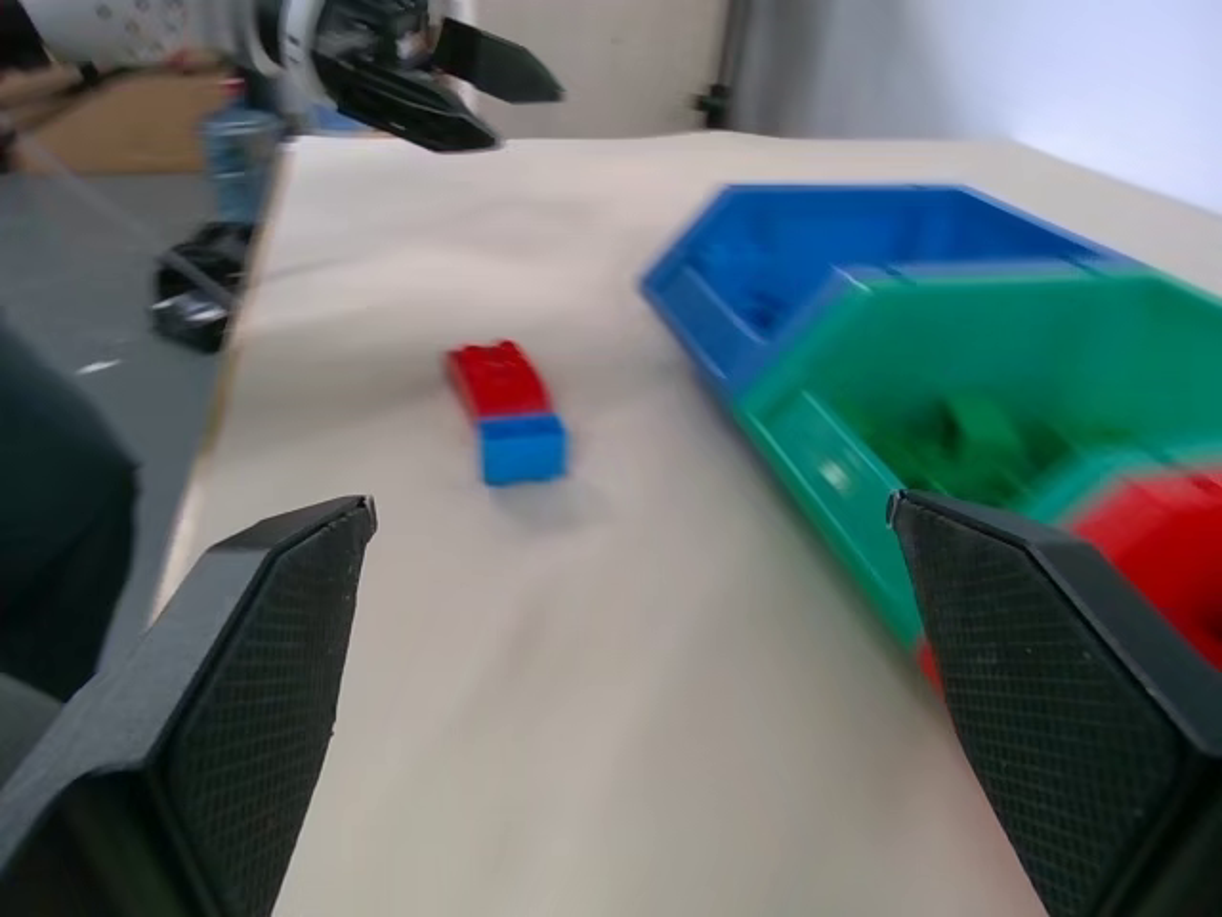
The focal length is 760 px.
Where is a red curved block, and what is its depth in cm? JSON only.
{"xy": [499, 383], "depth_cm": 31.6}
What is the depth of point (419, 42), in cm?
34.5
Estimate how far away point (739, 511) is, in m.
0.28
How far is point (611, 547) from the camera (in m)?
0.26
